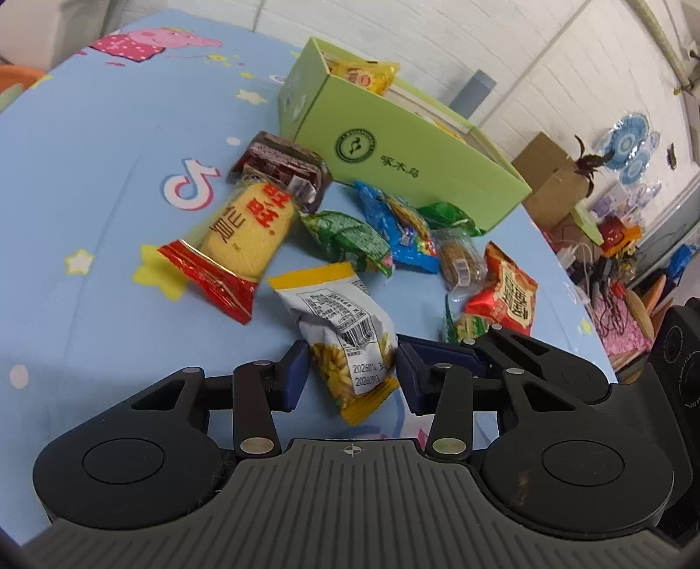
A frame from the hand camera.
the surface at [578, 189] z distance from camera: 89.0 cm
farther object (the green box at [416, 145] | the brown chocolate pack at [285, 161]): the green box
the surface at [494, 201] depth: 35.7 cm
the surface at [479, 54] depth: 65.2 cm
the surface at [558, 266] camera range: 56.0 cm
viewer distance to the surface at [482, 313]: 27.3 cm
farther item, the surface at [506, 378] vs the surface at [417, 292]: the surface at [417, 292]
